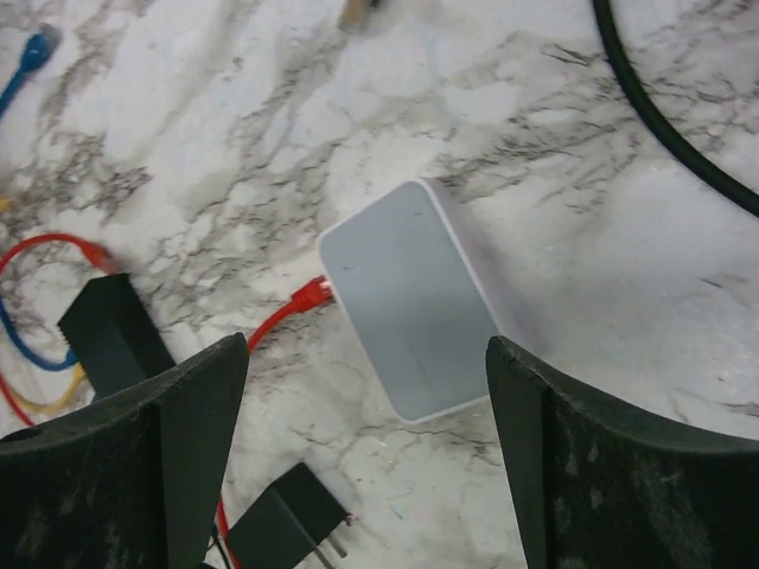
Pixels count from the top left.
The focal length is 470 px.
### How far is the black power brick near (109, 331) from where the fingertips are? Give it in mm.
about 252 mm

